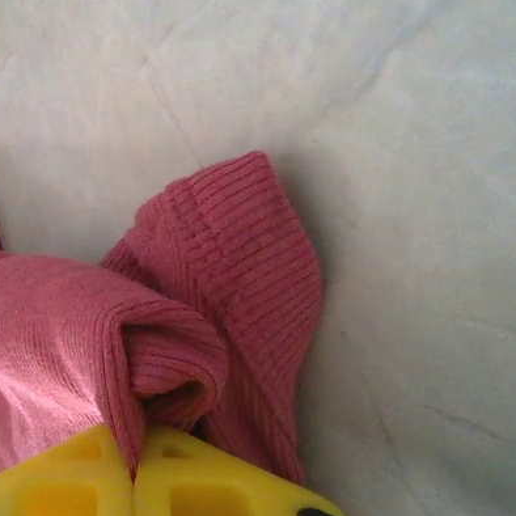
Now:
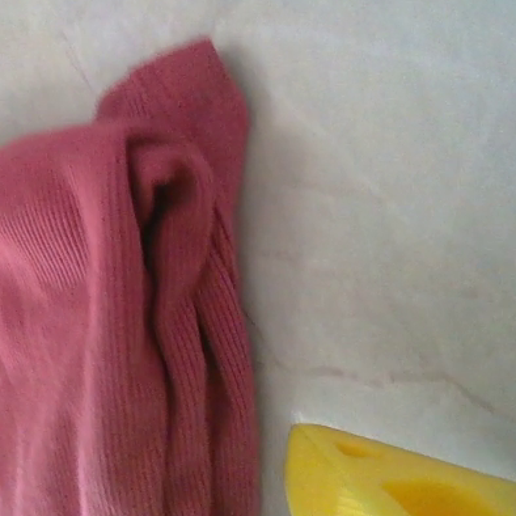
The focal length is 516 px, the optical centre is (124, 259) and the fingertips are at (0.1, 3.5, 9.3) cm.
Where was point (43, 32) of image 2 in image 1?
[120, 51]
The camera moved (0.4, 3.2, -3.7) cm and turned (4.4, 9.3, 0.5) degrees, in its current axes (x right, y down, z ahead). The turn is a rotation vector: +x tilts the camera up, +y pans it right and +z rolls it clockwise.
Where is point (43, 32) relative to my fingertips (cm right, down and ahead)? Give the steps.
In image 1: (120, 51)
Lens distortion: small
Without the rotation = (120, 51) rotated by (-4.4, -9.3, -0.5) degrees = (35, 94)
Disparity in y = 94 - 32 = 62 px
Pixels from centre = 94 - 259 = -165 px
Depth = (focal length * move down - pixels from centre * move ahead) / disparity = (516 * 3.2 - (-165) * (-3.7)) / 62 = (1651.2 - 610.5) / 62 = 1040.7 / 62 = 16.8 cm
Right of the camera = (x - centre x) * depth / focal length = (43 - 124) * 16.8 / 516 = -2.6 cm
Down from the camera = (y - centre y) * depth / focal length = (32 - 259) * 16.8 / 516 = -7.4 cm
From the fingertips = (right, down, depth) - fingertips = (-2.6, -7.4, 16.8) - (0.1, 3.5, 9.3) = (-2.7, -10.9, 7.5) cm
Is that point where the fingertips would close? no
